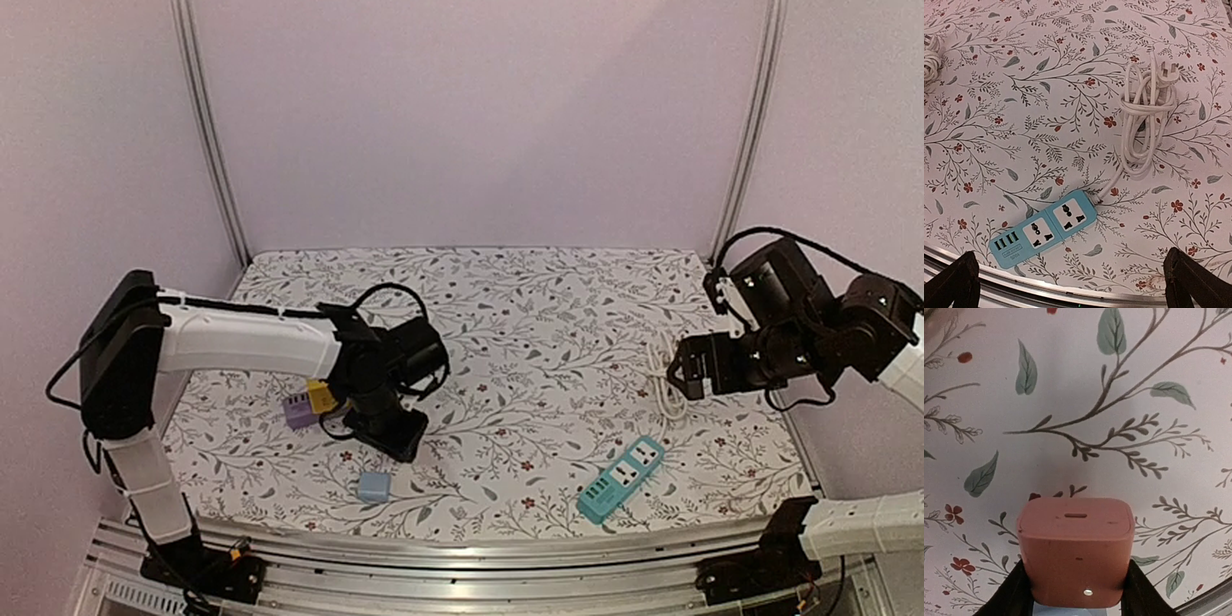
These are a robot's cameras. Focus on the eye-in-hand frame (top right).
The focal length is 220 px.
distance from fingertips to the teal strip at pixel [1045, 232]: 0.193m
